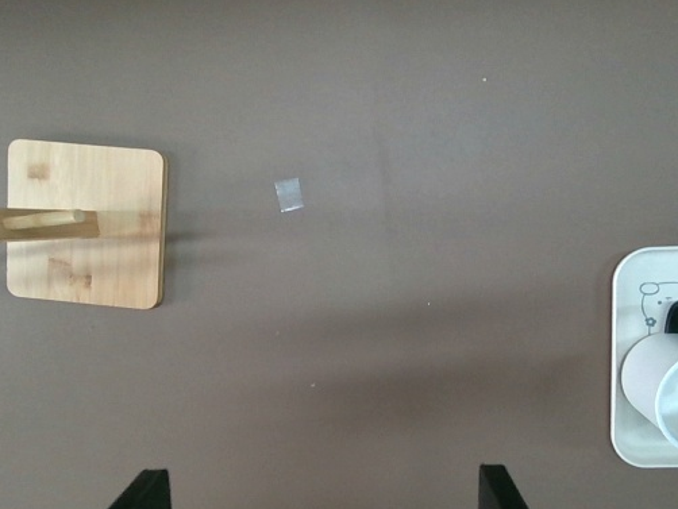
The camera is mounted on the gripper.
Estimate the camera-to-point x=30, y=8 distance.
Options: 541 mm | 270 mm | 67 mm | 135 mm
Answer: 541 mm
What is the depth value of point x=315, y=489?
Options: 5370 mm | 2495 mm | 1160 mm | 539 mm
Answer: 539 mm
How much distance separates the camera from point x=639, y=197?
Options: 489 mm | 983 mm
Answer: 489 mm
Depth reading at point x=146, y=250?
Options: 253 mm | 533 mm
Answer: 533 mm
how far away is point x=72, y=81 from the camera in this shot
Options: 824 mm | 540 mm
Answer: 540 mm
